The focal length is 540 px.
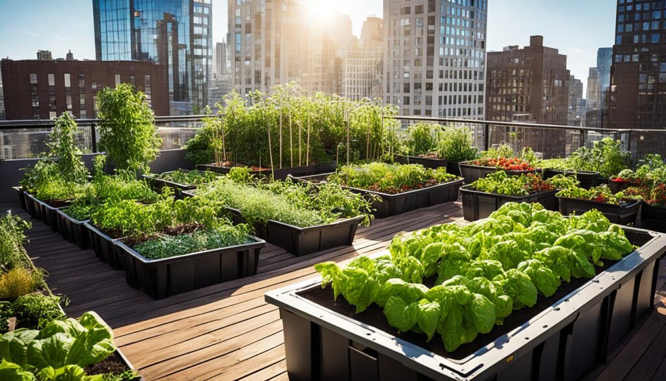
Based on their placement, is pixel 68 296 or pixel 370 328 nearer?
pixel 370 328

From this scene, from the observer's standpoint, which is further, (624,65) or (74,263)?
(624,65)

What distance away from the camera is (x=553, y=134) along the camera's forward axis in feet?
32.0

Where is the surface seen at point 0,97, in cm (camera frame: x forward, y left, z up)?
(6009, 3694, 1033)

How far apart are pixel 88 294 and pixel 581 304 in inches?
134

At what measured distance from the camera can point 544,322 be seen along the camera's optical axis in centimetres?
242

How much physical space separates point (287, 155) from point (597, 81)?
81845mm

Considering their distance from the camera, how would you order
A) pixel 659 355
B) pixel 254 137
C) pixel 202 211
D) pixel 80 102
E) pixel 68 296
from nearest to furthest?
1. pixel 659 355
2. pixel 68 296
3. pixel 202 211
4. pixel 254 137
5. pixel 80 102

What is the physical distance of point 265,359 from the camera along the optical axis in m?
3.13

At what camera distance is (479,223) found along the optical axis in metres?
3.60

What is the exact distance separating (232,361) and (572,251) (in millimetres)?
2044

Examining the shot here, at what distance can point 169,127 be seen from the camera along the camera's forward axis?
9.31m

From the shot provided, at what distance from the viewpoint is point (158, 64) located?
2498 inches

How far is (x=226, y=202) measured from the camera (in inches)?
228

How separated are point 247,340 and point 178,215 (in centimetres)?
189

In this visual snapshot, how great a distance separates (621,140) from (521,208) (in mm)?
5005

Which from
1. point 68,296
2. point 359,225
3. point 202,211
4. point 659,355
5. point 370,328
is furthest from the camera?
point 359,225

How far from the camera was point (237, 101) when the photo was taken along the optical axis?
9.07m

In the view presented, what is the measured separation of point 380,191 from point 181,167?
3.96 meters

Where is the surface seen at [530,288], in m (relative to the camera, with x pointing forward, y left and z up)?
(2.60, -0.95, -0.47)

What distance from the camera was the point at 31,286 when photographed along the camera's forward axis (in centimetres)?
330

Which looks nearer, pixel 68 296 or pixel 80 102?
pixel 68 296

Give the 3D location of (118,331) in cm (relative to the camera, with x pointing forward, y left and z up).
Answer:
(347, 138, -90)
